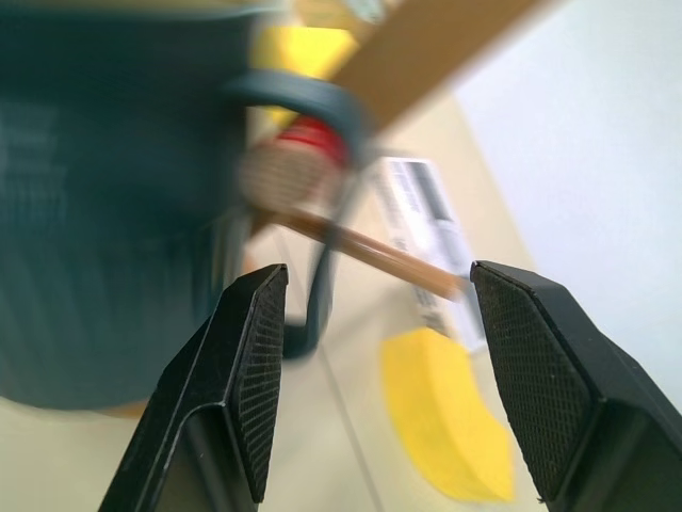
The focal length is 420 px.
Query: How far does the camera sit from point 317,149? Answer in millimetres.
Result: about 92 mm
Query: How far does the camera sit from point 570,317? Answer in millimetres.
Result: about 68 mm
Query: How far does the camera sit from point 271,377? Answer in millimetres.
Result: about 77 mm
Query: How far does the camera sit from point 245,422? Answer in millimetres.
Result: about 62 mm
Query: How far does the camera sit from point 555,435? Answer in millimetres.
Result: about 64 mm
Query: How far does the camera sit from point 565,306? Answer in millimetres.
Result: about 70 mm
